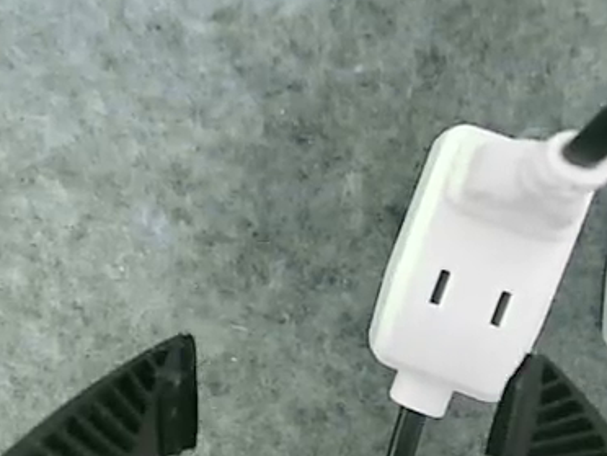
Based on this photo, what's the distance between point column 232, row 281 and the white outlet socket at pixel column 472, row 277? about 5.1 cm
Need depth of the white outlet socket at pixel column 472, row 277 from the camera. about 14.2 cm
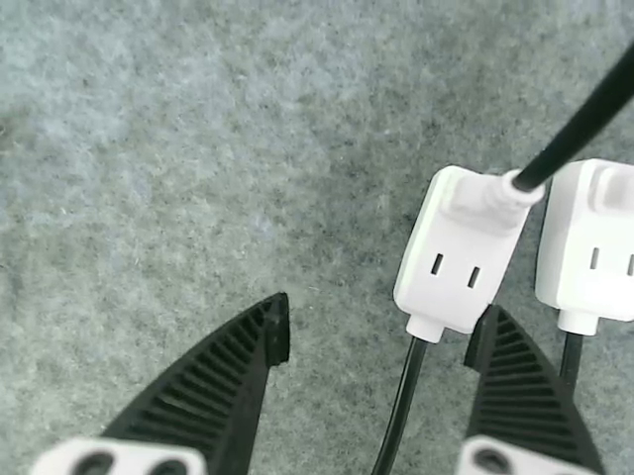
Based on this photo, what's the distance between the dark lead at pixel column 584, row 110 and the white plug at pixel column 485, row 198? about 4.7 cm
Need depth of point column 470, row 402 from the camera. about 16.2 cm
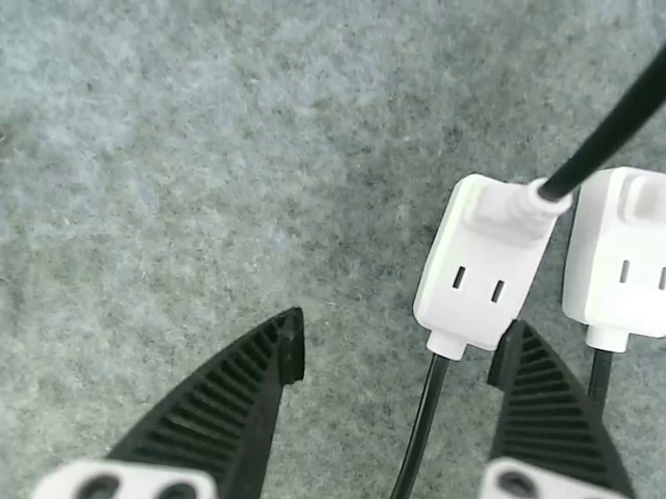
Based on this photo, what's the distance between point column 207, row 239 and the plug at pixel column 512, row 208? about 9.9 cm
Need depth of point column 326, row 421 from the camera. about 16.3 cm
